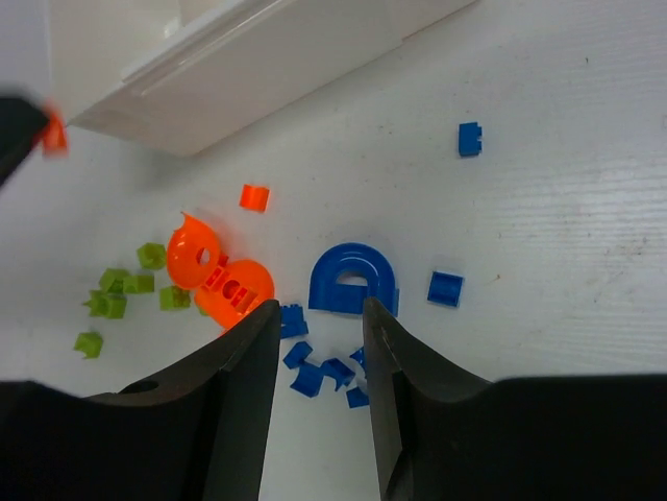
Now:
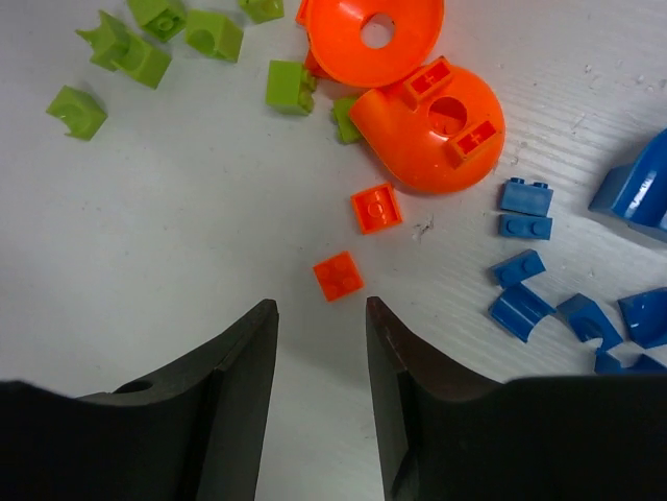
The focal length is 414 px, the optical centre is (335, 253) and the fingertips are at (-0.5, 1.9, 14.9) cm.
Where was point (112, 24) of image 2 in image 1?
[95, 295]
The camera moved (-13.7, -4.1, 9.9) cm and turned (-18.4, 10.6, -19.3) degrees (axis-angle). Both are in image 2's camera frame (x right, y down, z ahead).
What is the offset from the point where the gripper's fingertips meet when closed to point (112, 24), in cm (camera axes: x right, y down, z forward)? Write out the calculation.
Same point in image 1: (95, 295)
Lens distortion: small
With the camera's turn undone = (95, 295) rotated by (18.4, -10.6, 19.3) degrees = (-14, 44)
Parallax in x = -14 − 112 = -126 px
Pixels from centre = -14 − 335 = -349 px
Depth = (focal length × move right − pixels from centre × move ahead) / parallax = (414 × (-13.7) − (-349) × 9.9) / (-126) = (-5671.8 − (-3455.1)) / (-126) = -2216.7 / (-126) = 17.6 cm
Right of the camera ≈ -9.7 cm
Down from the camera ≈ -9.9 cm
Offset = (right, down, depth) − fingertips = (-9.7, -9.9, 17.6) − (-0.5, 1.9, 14.9) = (-9.2, -11.8, 2.7) cm
Between the fingers? no
